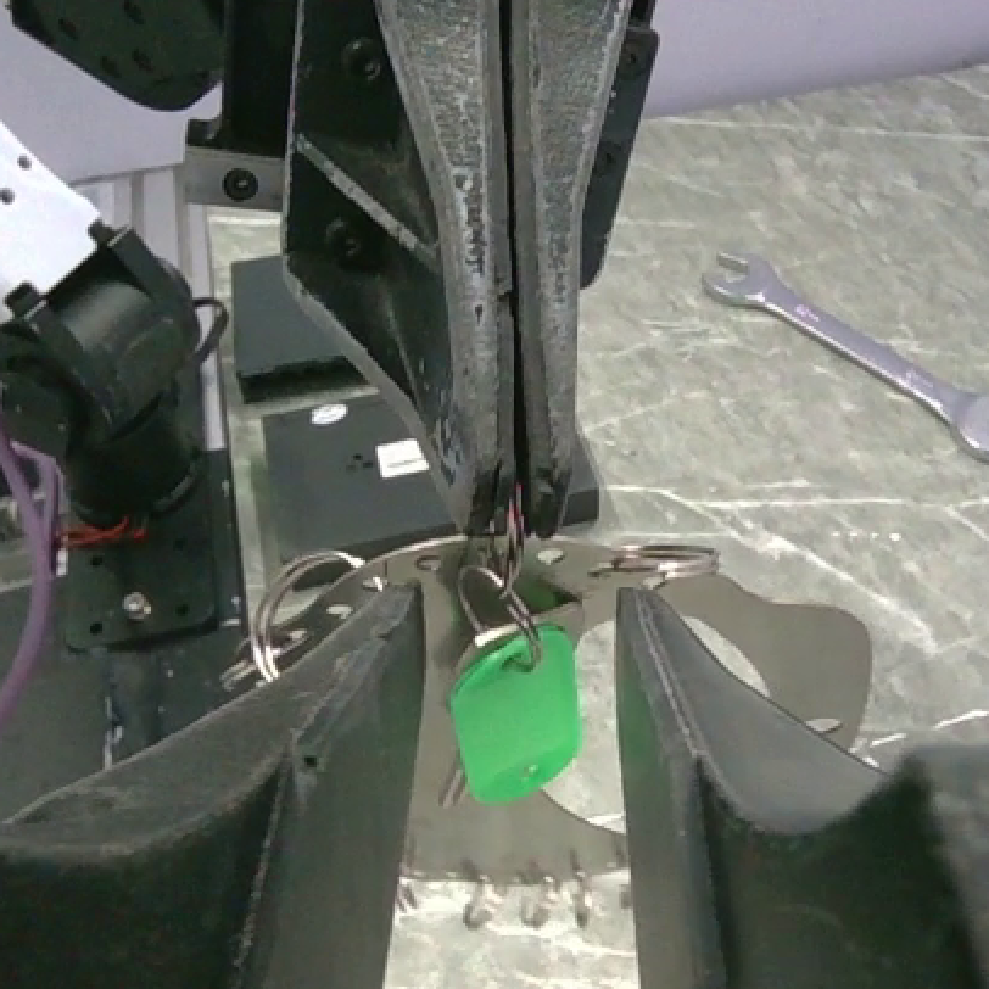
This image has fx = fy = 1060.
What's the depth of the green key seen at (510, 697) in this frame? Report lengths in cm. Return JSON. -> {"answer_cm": 16.2}
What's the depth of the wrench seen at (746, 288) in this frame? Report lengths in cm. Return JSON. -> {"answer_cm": 65.6}
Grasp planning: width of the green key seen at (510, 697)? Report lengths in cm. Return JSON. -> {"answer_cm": 2.0}
